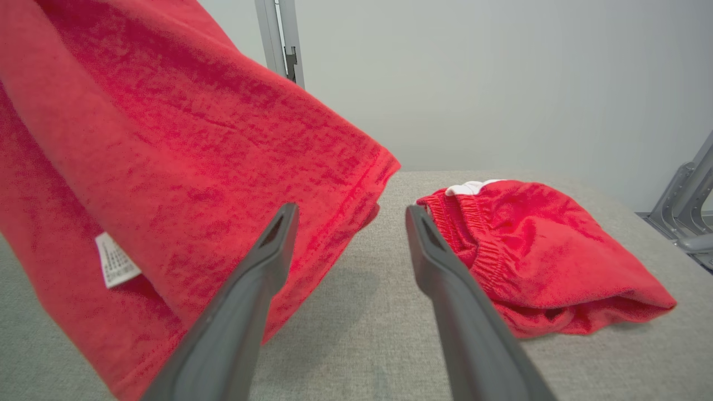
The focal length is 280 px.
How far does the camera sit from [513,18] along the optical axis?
52.1 cm

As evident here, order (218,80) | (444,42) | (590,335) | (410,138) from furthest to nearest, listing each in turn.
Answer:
1. (410,138)
2. (444,42)
3. (590,335)
4. (218,80)

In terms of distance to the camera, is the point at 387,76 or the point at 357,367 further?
the point at 387,76

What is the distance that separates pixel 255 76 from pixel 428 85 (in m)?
0.521

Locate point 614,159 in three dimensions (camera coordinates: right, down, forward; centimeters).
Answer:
(64.6, -9.6, 66.3)

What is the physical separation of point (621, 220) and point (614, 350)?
0.618 ft

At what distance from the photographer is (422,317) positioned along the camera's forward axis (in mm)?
191

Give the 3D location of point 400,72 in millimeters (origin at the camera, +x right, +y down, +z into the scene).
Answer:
(96, -266, 581)

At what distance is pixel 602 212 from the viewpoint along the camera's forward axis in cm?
30.2

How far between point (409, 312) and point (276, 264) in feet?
0.469

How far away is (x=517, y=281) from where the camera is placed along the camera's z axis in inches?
6.51

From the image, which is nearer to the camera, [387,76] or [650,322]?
[650,322]

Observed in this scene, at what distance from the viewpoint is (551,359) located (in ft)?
0.546

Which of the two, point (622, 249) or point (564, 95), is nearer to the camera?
point (622, 249)

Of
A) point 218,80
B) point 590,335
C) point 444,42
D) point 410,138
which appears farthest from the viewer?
point 410,138

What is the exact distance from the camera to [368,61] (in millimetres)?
571

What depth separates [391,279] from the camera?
8.61 inches

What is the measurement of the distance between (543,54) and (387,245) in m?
0.578

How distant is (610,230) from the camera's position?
0.901 ft

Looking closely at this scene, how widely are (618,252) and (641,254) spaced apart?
8.8cm

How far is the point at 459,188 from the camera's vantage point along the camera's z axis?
23.6cm

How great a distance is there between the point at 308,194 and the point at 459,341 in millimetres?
119

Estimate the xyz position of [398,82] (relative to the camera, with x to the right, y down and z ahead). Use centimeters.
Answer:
(9.3, -24.9, 59.3)
